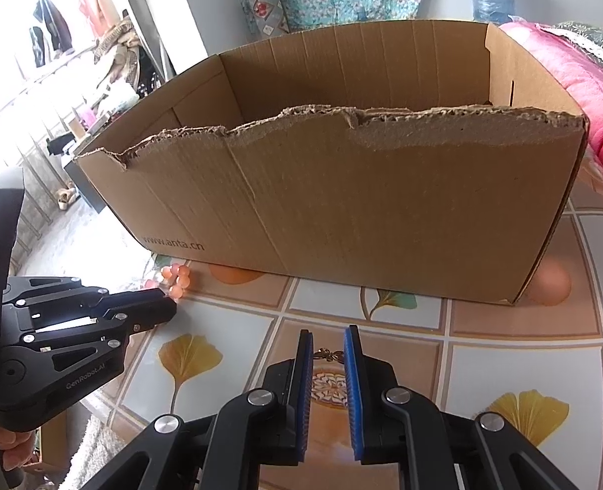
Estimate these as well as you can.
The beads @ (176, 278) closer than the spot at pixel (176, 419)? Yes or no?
No

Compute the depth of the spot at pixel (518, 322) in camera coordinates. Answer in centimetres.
Its depth is about 13.1 cm.

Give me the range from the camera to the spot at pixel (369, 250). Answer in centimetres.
Roughly 14.7 cm.

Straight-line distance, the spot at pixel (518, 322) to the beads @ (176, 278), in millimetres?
My estimate is 236 mm.

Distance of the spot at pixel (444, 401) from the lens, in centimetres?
12.0 cm, roughly.

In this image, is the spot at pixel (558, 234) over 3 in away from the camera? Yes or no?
Yes

